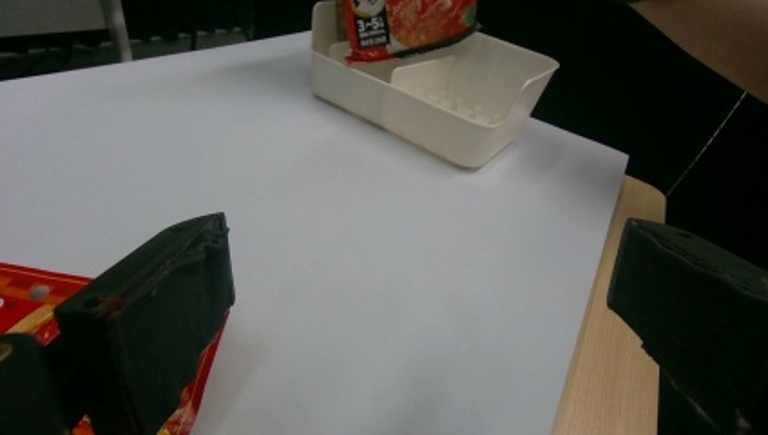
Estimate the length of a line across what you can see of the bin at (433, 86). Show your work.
Real size ≈ 23.5 cm
Edges: (313, 47), (526, 118)
Apparent size = √((526 - 313)² + (118 - 47)²) = 225 px
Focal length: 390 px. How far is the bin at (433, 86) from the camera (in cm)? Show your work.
Depth = focal length · real size / apparent size = 390 · 23.5 / 225 = 40.7 cm
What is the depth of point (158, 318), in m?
0.064
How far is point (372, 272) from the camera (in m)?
0.250
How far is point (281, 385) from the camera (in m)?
0.183
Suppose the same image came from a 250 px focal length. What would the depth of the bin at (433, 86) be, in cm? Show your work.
Depth = focal length · real size / apparent size = 250 · 23.5 / 225 = 26.1 cm
